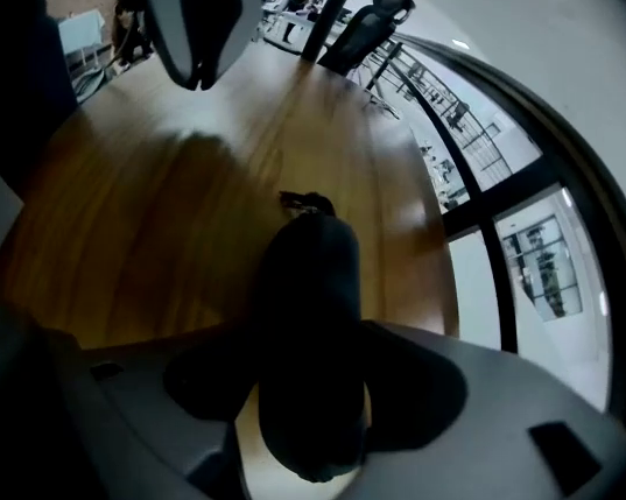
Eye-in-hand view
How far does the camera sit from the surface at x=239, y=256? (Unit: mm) 127 millimeters
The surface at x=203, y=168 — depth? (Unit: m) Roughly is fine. 0.13 meters
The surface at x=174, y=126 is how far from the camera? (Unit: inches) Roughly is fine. 5 inches
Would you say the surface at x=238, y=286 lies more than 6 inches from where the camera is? nope
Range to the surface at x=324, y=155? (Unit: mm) 194 millimeters
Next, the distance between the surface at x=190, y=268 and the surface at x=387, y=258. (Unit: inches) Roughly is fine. 7 inches
